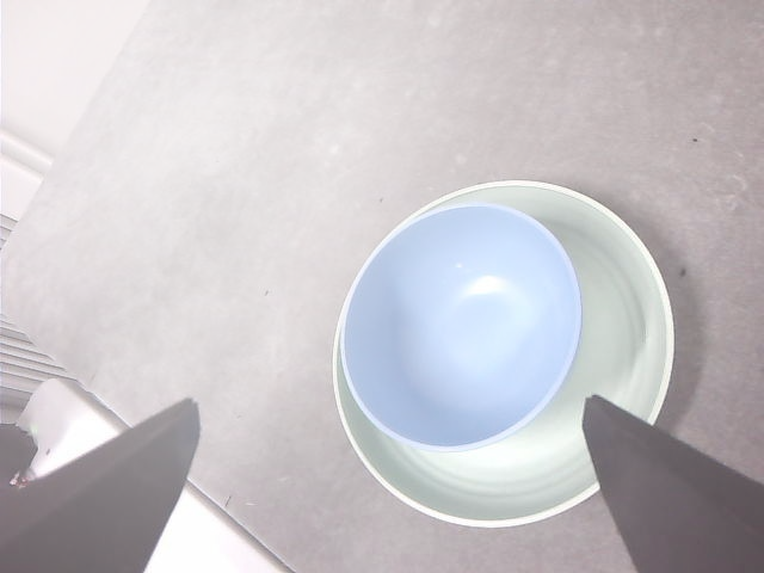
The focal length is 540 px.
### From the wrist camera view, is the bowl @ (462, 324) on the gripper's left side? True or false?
false

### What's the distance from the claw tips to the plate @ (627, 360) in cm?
The straight-line distance between the gripper tips and the plate @ (627, 360) is 20.8 centimetres.

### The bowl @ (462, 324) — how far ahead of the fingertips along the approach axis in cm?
Looking down the gripper's axis, the fingertips are behind the bowl @ (462, 324) by 20.6 centimetres.

